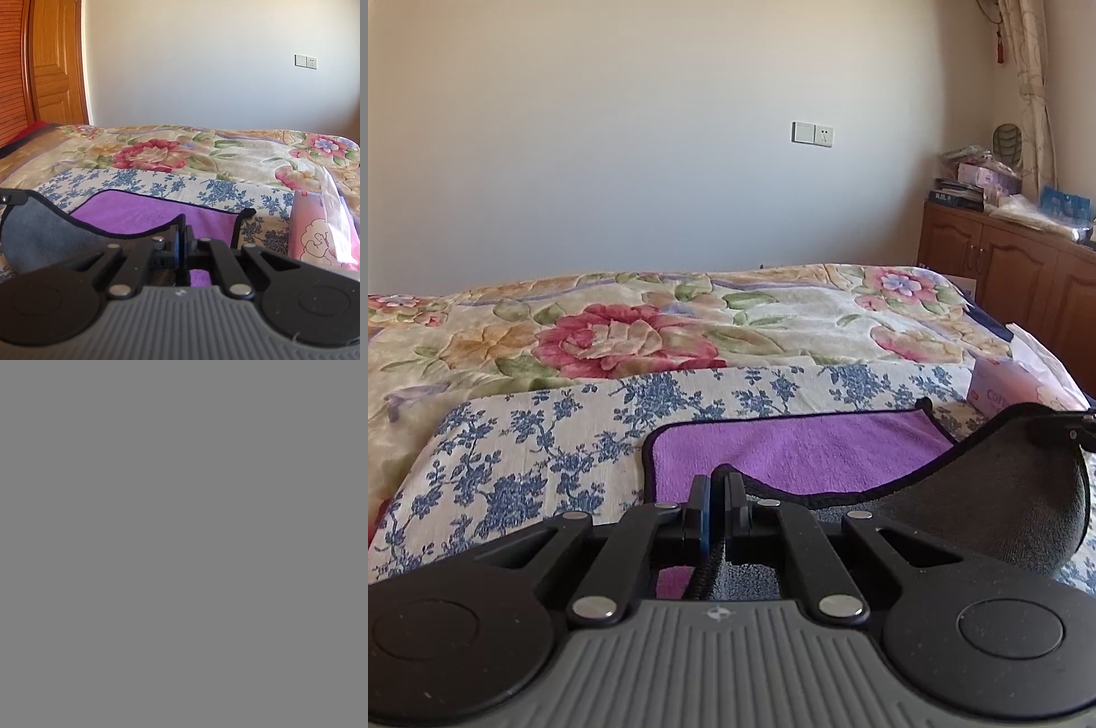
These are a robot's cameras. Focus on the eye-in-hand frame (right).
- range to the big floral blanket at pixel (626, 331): 609mm
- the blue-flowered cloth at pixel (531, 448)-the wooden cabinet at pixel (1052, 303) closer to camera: the blue-flowered cloth
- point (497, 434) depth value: 330mm
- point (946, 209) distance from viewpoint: 1509mm
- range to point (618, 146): 1309mm
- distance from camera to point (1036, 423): 211mm
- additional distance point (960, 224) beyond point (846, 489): 1160mm
